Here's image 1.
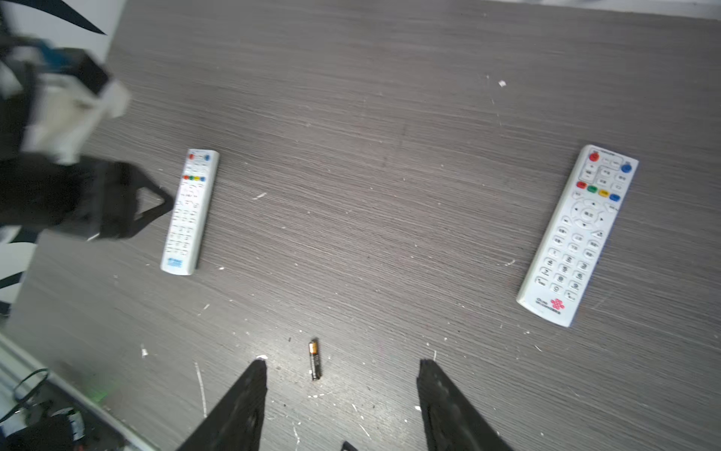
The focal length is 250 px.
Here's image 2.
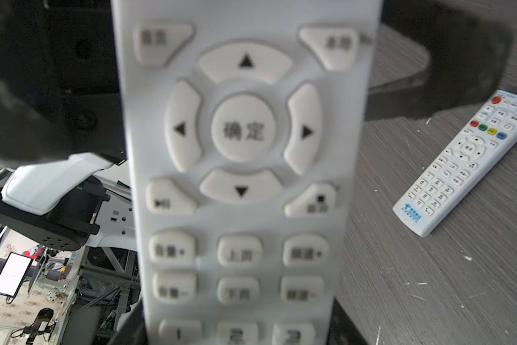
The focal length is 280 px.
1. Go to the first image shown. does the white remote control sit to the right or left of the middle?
right
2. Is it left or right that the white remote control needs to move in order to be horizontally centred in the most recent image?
left
